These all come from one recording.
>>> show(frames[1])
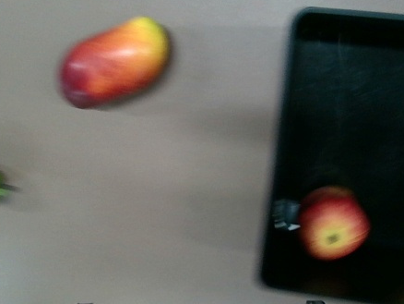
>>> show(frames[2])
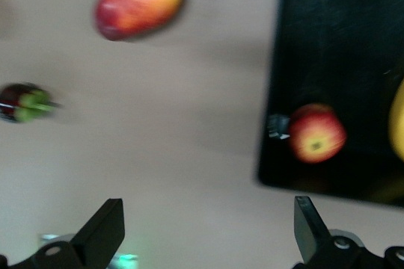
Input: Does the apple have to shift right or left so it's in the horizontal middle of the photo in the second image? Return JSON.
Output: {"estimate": "left"}
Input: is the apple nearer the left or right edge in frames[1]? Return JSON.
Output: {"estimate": "right"}
